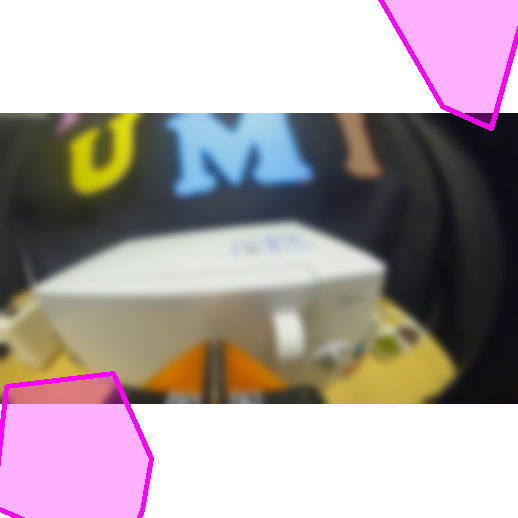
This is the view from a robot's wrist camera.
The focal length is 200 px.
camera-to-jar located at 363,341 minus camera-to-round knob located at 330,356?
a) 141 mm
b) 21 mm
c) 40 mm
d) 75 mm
c)
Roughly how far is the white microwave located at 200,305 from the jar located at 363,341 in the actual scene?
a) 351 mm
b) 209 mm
b)
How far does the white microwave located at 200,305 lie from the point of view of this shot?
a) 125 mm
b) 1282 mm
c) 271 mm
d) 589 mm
a)
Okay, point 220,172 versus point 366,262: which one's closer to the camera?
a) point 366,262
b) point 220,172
a)
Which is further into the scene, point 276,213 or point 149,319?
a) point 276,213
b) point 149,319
a)
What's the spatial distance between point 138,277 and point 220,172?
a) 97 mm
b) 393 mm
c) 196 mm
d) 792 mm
b)
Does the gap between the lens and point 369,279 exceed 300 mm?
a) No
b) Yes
a)
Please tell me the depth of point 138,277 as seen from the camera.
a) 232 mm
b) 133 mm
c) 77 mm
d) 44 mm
b)
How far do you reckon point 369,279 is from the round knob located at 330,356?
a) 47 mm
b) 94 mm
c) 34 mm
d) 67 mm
b)
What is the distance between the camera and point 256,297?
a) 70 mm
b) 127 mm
b)
